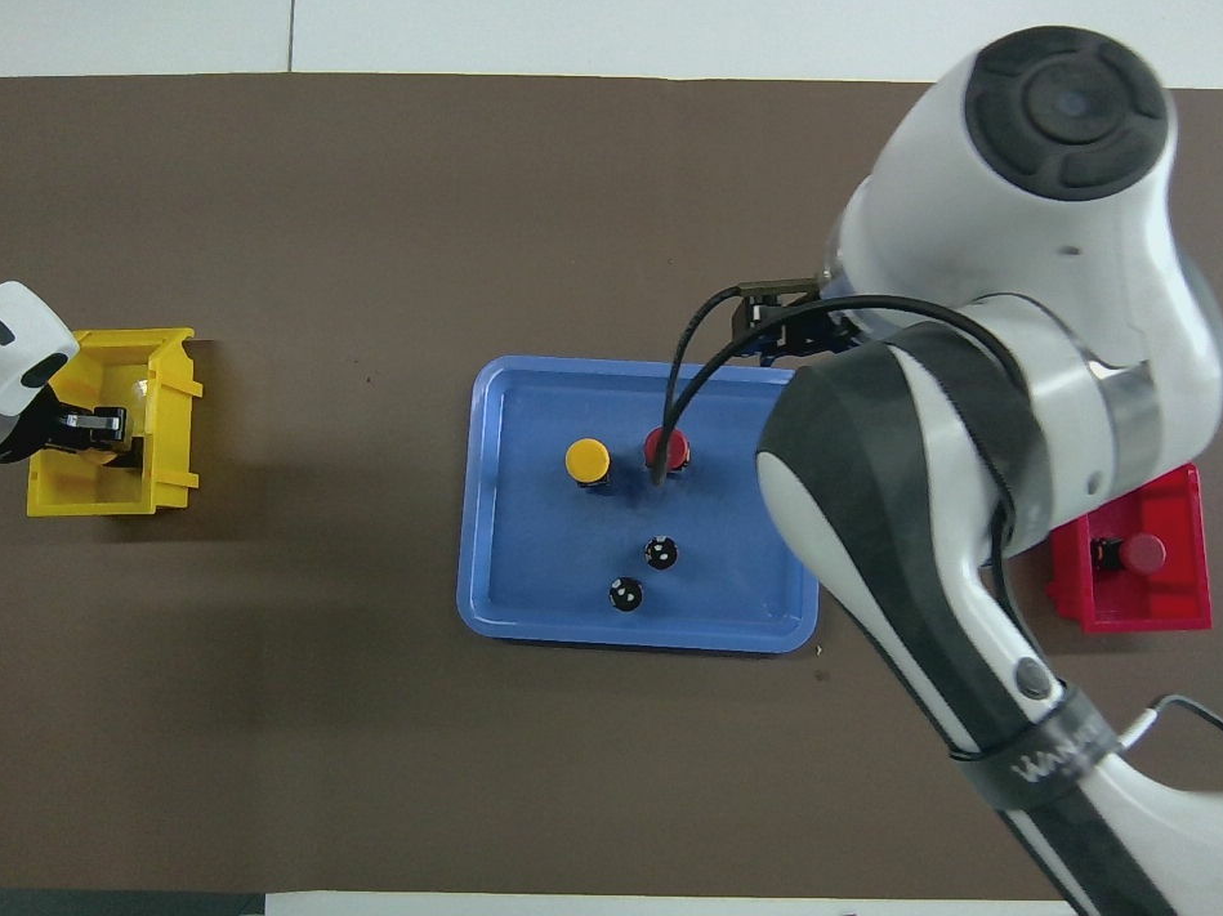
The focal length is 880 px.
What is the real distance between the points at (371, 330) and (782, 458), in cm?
65.5
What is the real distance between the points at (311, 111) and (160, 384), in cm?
31.4
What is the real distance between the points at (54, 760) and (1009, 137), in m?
0.937
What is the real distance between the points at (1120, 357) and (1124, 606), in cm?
61.6
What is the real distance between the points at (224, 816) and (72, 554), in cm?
28.8
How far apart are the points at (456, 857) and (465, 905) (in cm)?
4.3
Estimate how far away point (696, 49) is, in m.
0.908
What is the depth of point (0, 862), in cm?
81.3
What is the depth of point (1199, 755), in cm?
82.2
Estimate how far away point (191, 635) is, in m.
0.838
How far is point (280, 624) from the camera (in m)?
0.837
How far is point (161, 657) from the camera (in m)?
0.835
